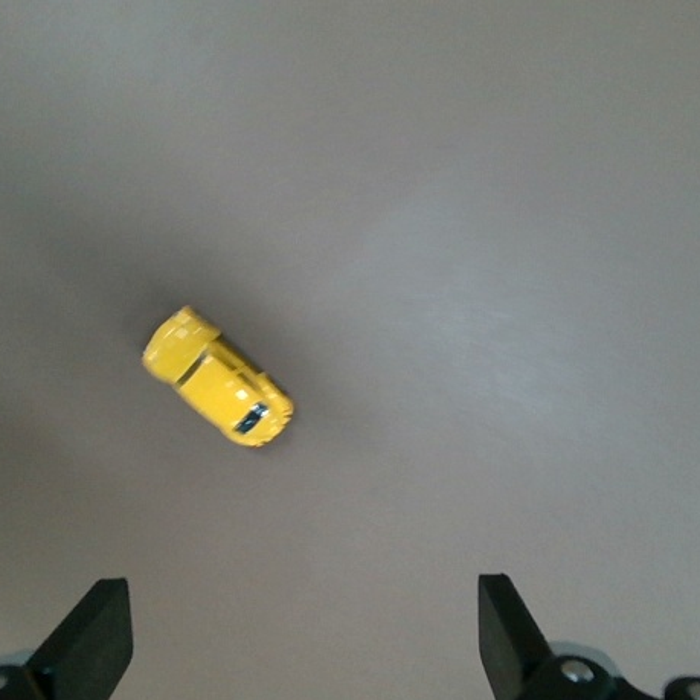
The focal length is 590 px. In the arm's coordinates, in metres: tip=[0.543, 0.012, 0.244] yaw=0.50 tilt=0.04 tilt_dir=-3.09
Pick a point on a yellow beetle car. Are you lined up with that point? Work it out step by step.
Yellow beetle car: at (186, 354)
Where the gripper would land: (338, 420)
Error right in the image ≈ -0.090 m
Error up in the image ≈ 0.049 m
Image right, in the arm's axes = (cos(yaw), sin(yaw)) = (cos(0.50), sin(0.50)) = (0.878, 0.479)
Image up, in the arm's axes = (-sin(yaw), cos(yaw)) = (-0.479, 0.878)
Move = error right × image right + error up × image up = -0.090 × (0.878, 0.479) + 0.049 × (-0.479, 0.878) = (-0.102, 0.000) m
Target = tip + move = (0.543, 0.012) + (-0.102, 0.000) = (0.441, 0.012) m
Length of the move = √((-0.102)² + 0.000²) = 0.102 m
Lined up (within 0.02 m)? 0.102 ≥ 0.02, so no
